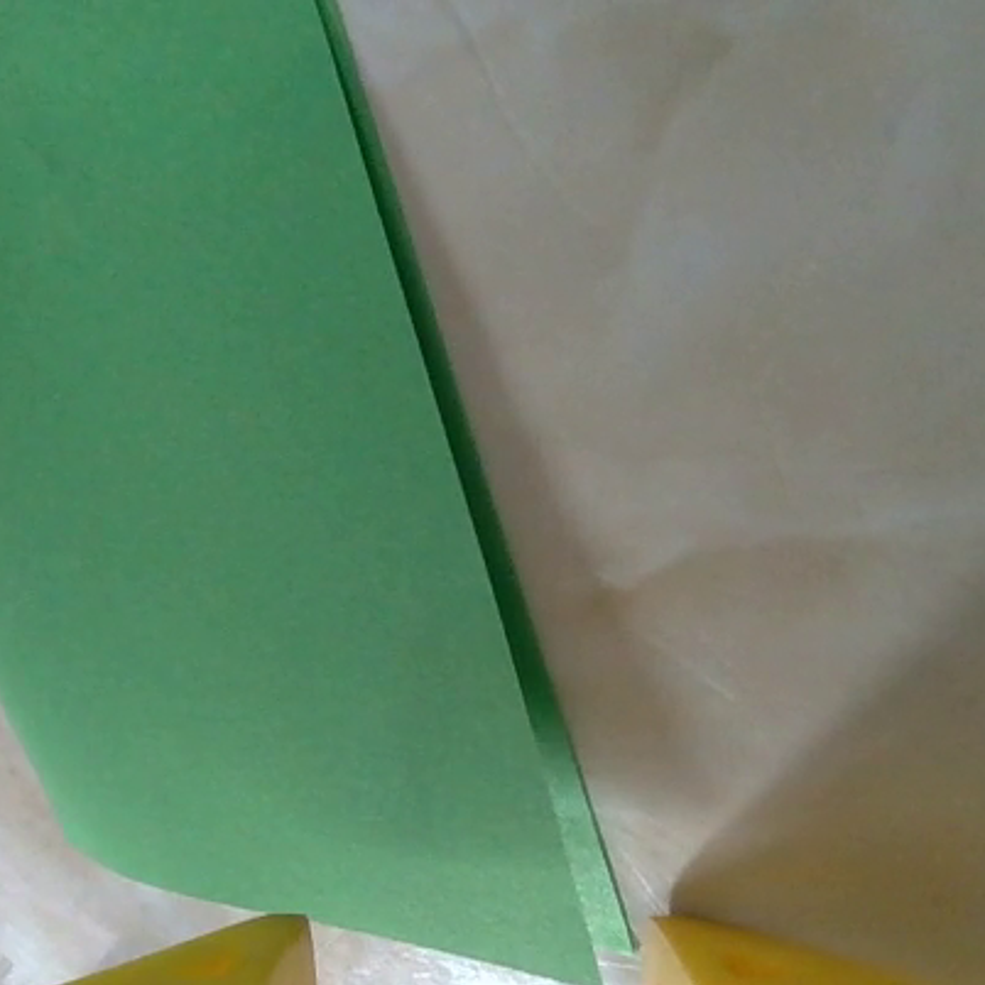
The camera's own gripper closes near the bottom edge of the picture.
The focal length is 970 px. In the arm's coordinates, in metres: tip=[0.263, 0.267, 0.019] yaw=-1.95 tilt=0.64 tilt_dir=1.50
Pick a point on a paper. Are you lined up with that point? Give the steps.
Paper: at (160, 439)
Spot straight below the gripper: (537, 892)
Gap right in the picture: about -0.046 m
Gap up in the picture: about 0.039 m
Picture right, in the arm's axes = (cos(yaw), sin(yaw)) = (cos(-1.95), sin(-1.95)) = (-0.370, -0.929)
Picture up, in the arm's axes = (-sin(yaw), cos(yaw)) = (0.929, -0.370)
Move = gap right * picture right + gap up * picture up = -0.046 * (-0.370, -0.929) + 0.039 * (0.929, -0.370) = (0.053, 0.028) m
New position = tip + move = (0.263, 0.267) + (0.053, 0.028) = (0.316, 0.295) m
Distance to move = sqrt(0.053^2 + 0.028^2) = 0.060 m
Lined up (within 0.02 m)? 0.060 >= 0.02, so no
